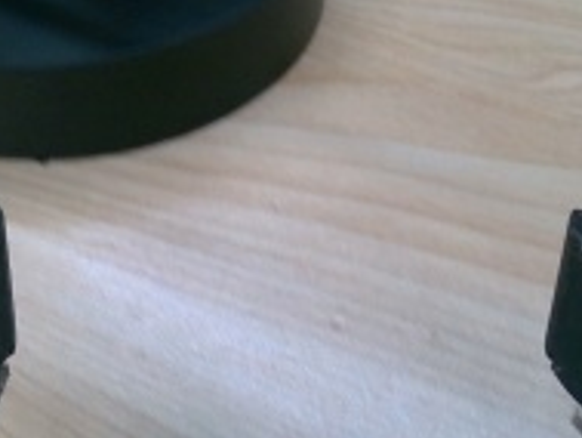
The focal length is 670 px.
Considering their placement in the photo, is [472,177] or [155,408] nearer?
[155,408]

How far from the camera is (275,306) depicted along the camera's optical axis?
146 mm

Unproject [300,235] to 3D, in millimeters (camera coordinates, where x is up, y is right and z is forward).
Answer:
(-4, 2, 158)

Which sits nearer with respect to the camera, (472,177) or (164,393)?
(164,393)

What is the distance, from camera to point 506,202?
0.167 m

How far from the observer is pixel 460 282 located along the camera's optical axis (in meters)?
0.152

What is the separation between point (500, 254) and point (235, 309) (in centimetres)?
6.2

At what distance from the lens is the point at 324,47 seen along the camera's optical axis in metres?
0.199

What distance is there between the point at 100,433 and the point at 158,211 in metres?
0.055

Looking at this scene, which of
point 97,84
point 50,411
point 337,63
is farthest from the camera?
point 337,63

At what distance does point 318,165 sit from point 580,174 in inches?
2.55

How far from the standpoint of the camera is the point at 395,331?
14.4cm

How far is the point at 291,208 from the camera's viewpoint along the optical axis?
163mm

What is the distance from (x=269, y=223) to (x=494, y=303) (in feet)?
0.173

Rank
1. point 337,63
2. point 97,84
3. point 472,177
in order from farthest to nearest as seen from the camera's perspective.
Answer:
point 337,63, point 472,177, point 97,84

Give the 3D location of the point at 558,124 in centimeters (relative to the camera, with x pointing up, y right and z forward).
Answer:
(2.5, 7.0, 18.4)

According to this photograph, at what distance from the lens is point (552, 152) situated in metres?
0.178

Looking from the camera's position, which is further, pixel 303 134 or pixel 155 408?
pixel 303 134

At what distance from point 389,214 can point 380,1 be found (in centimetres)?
8.5

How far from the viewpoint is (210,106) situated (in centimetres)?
17.1

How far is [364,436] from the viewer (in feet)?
0.425

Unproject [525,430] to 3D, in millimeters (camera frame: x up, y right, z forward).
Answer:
(-40, 44, 133)

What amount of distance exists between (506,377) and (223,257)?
0.064 m
